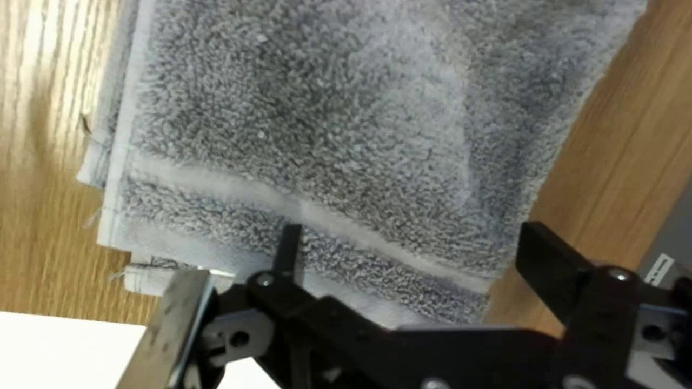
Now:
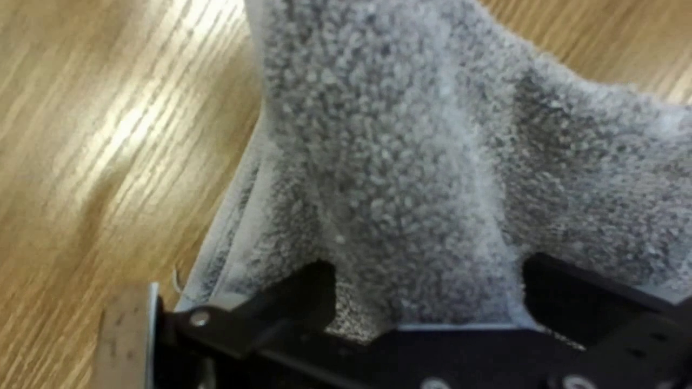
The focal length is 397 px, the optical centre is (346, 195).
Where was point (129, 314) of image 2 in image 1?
on the gripper
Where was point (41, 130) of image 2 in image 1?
out of view
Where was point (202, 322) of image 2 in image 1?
on the gripper
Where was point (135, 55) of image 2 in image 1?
out of view
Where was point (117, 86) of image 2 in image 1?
out of view
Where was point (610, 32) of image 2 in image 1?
out of view
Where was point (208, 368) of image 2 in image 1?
on the gripper
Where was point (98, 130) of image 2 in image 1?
out of view
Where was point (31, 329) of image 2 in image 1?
out of view
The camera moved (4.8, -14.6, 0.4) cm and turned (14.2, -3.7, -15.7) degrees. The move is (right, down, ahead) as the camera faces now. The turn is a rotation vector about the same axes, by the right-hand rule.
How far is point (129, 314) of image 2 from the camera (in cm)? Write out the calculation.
In image 1: it moves with the camera, so can't triangulate
Depth by eye ≈ 9.1 cm
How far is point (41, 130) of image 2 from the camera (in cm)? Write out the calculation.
In image 1: out of view, so can't triangulate
Depth by eye ≈ 11.9 cm
